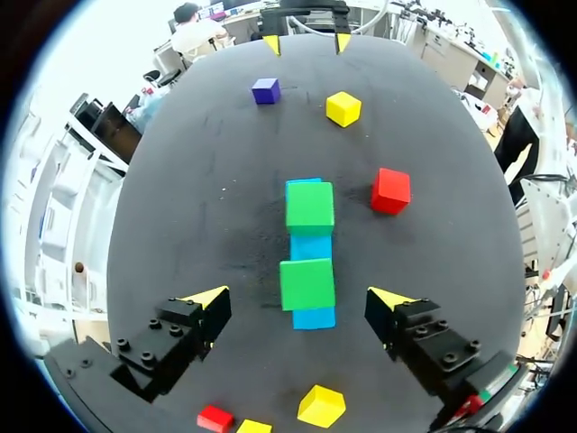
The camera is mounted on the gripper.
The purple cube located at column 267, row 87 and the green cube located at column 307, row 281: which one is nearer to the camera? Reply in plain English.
When the purple cube located at column 267, row 87 and the green cube located at column 307, row 281 are compared by distance to the camera, the closer is the green cube.
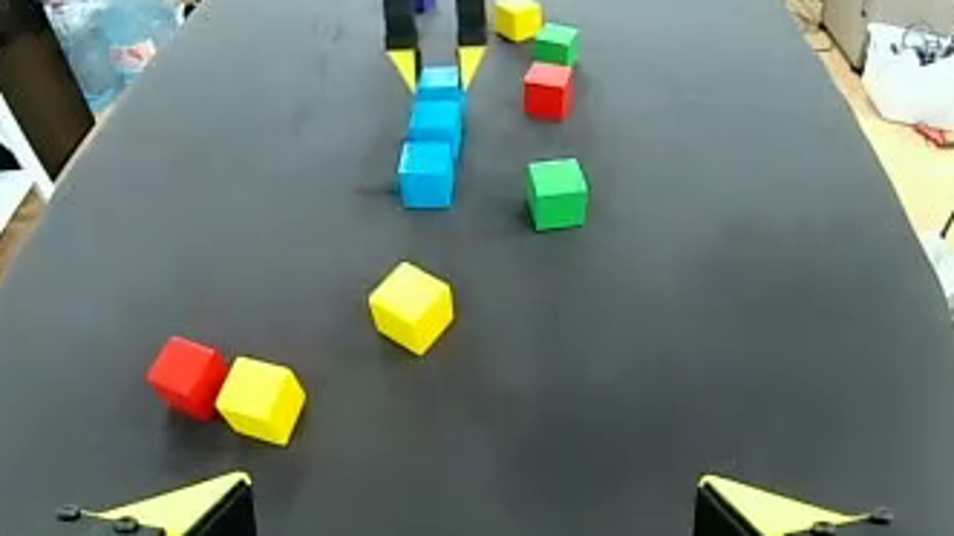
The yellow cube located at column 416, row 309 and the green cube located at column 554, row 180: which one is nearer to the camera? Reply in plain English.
When the yellow cube located at column 416, row 309 and the green cube located at column 554, row 180 are compared by distance to the camera, the closer is the yellow cube.
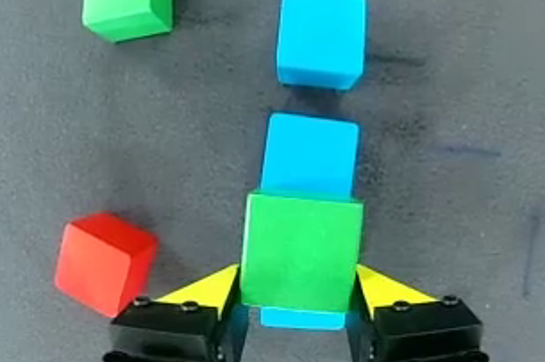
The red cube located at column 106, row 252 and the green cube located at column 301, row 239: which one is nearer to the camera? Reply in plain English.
When the red cube located at column 106, row 252 and the green cube located at column 301, row 239 are compared by distance to the camera, the closer is the green cube.
